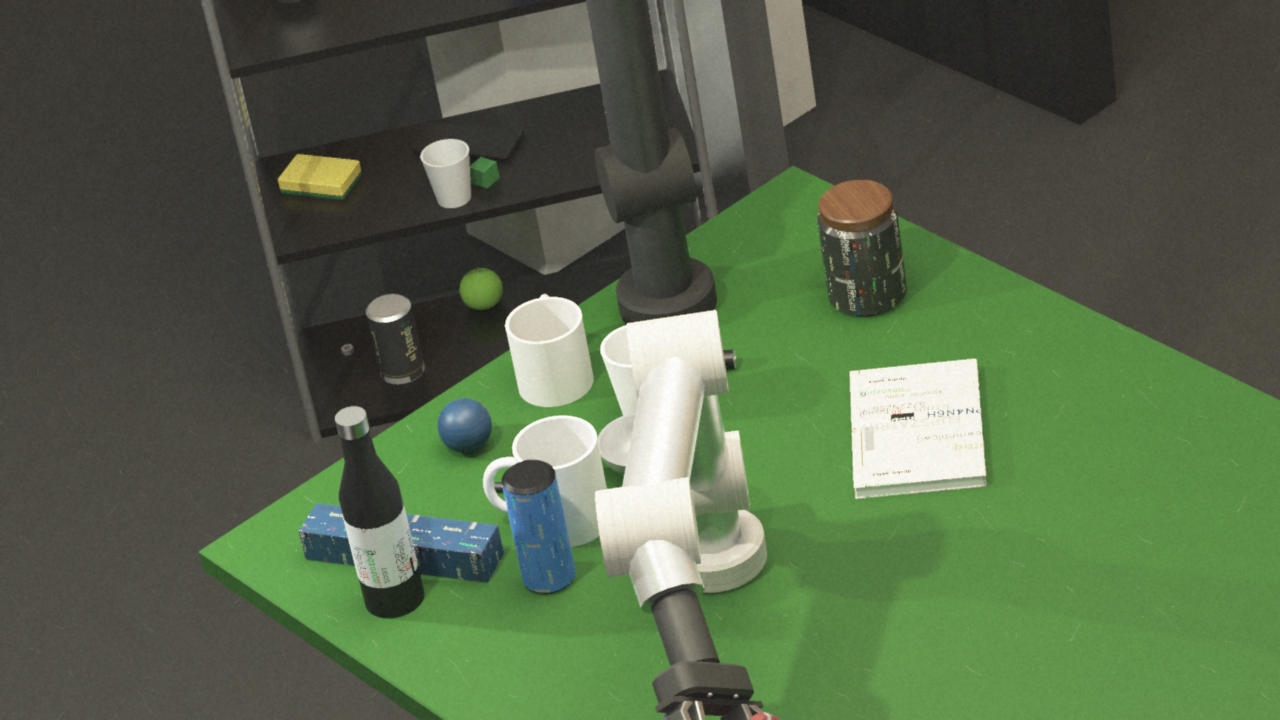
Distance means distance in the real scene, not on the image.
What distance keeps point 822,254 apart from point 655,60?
0.29 m

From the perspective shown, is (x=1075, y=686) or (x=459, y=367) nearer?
(x=1075, y=686)

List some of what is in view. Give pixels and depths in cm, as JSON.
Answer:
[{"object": "box", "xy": [430, 540], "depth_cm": 367.9}, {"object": "book", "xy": [917, 429], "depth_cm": 374.5}]

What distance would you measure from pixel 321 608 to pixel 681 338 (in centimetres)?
55.3

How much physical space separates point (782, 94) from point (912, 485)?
2.19 meters

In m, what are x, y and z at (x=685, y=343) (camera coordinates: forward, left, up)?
(3.345, -0.041, 0.015)

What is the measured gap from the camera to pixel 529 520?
3.59 metres

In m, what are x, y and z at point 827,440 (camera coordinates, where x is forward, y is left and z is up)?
(3.776, -0.191, -0.082)

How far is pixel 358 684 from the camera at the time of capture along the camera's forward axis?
4921 millimetres

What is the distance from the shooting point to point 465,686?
3.56 m

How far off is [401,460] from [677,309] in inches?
13.37

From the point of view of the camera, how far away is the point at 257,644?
197.51 inches

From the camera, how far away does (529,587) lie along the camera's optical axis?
364.7 cm

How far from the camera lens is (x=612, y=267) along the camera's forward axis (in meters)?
5.58

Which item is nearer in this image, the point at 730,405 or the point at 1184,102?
the point at 730,405

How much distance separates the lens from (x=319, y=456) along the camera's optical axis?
5.33 metres

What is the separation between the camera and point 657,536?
3218mm

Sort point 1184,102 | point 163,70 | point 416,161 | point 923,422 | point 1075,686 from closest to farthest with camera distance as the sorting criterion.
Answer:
point 1075,686
point 923,422
point 416,161
point 1184,102
point 163,70
